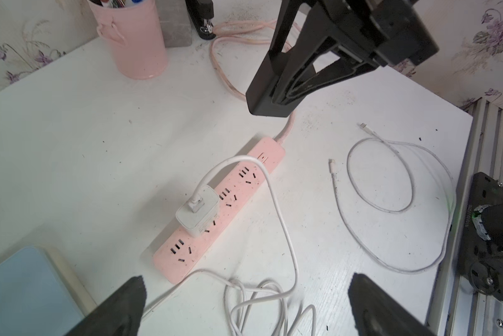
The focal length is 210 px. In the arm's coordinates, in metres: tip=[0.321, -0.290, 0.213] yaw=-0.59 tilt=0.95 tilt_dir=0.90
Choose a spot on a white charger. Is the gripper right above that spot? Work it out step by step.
White charger: pixel (198, 210)
Spot straight below the gripper: (232, 284)
Gap right in the image: about -0.041 m
Gap up in the image: about 0.064 m
Image right, in the arm's axes = (cos(yaw), sin(yaw)) = (cos(-0.59), sin(-0.59)) = (0.831, -0.556)
Image up, in the arm's axes = (-sin(yaw), cos(yaw)) = (0.556, 0.831)
Move = gap right * image right + gap up * image up = -0.041 * (0.831, -0.556) + 0.064 * (0.556, 0.831) = (0.002, 0.076) m
Target = tip + move = (0.321, -0.290) + (0.002, 0.076) = (0.323, -0.214) m
Distance to move = sqrt(0.002^2 + 0.076^2) = 0.076 m
Lined up (within 0.02 m)? 0.076 >= 0.02, so no
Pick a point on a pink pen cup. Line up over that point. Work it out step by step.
Pink pen cup: pixel (134, 35)
Spot straight below the gripper: (232, 284)
Gap right in the image: about -0.162 m
Gap up in the image: about 0.312 m
Image right, in the arm's axes = (cos(yaw), sin(yaw)) = (cos(-0.59), sin(-0.59)) = (0.831, -0.556)
Image up, in the arm's axes = (-sin(yaw), cos(yaw)) = (0.556, 0.831)
Move = gap right * image right + gap up * image up = -0.162 * (0.831, -0.556) + 0.312 * (0.556, 0.831) = (0.039, 0.349) m
Target = tip + move = (0.321, -0.290) + (0.039, 0.349) = (0.360, 0.059) m
Distance to move = sqrt(0.039^2 + 0.349^2) = 0.351 m
Already lined up (within 0.02 m)? 0.351 >= 0.02, so no
